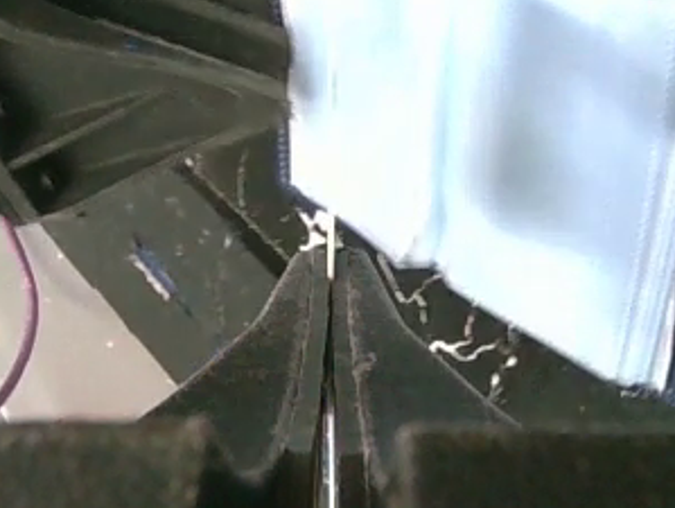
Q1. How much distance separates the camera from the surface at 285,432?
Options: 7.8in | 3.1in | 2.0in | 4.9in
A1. 3.1in

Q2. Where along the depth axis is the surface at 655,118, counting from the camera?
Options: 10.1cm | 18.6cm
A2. 18.6cm

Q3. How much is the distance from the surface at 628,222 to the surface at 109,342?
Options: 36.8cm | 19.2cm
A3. 36.8cm

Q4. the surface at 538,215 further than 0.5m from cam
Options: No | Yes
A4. No

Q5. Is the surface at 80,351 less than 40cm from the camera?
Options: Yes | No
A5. No

